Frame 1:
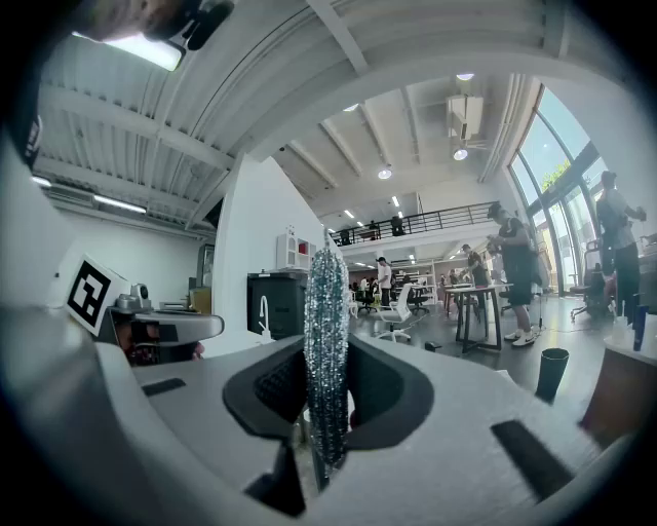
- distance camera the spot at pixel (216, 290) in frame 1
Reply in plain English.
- Estimated at 1.22 m.
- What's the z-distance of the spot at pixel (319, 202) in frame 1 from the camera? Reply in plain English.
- Around 6.68 m.
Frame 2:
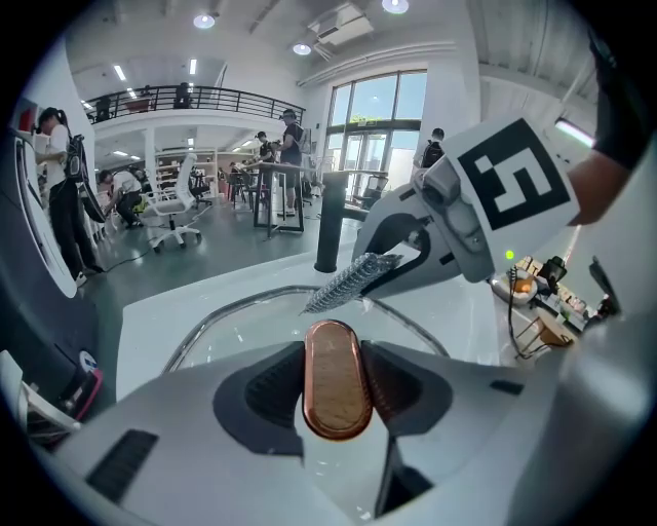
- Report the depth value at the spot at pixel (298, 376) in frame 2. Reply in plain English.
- Roughly 0.08 m from the viewpoint.
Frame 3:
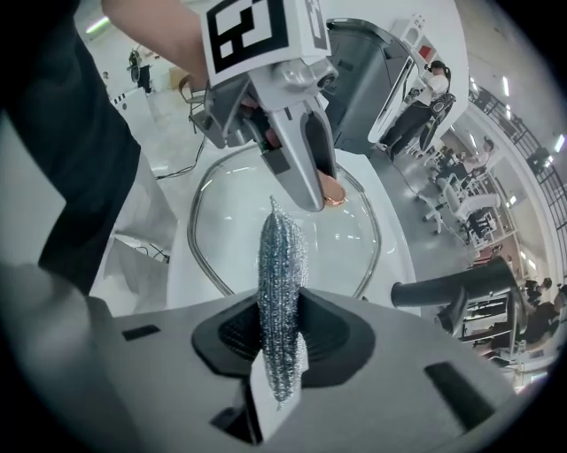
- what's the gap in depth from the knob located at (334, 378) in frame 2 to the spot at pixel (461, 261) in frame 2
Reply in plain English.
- Close to 0.02 m.
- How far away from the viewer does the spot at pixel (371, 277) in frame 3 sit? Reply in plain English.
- Depth: 0.17 m.
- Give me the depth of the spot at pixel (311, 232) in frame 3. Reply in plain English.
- Estimated at 0.20 m.
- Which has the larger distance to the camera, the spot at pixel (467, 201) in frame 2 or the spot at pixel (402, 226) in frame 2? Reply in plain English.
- The spot at pixel (402, 226) in frame 2 lies farther out.
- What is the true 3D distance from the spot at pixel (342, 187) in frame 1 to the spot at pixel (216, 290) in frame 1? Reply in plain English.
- My estimate is 6.30 m.
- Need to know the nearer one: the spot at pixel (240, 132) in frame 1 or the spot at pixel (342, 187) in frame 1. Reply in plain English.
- Looks like the spot at pixel (240, 132) in frame 1.
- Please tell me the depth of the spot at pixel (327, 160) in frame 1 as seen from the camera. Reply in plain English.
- The depth is 5.27 m.
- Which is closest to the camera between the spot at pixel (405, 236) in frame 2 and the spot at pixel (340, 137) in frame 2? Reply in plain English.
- The spot at pixel (405, 236) in frame 2 is nearer.
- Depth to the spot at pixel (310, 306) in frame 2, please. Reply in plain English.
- Looks like 0.14 m.
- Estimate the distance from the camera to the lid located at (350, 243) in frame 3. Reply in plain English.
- Approximately 0.21 m.
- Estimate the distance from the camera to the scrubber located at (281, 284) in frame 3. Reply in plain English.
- Roughly 0.07 m from the viewpoint.
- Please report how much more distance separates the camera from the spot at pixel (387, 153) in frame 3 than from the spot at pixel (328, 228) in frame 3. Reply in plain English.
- Just about 1.33 m.
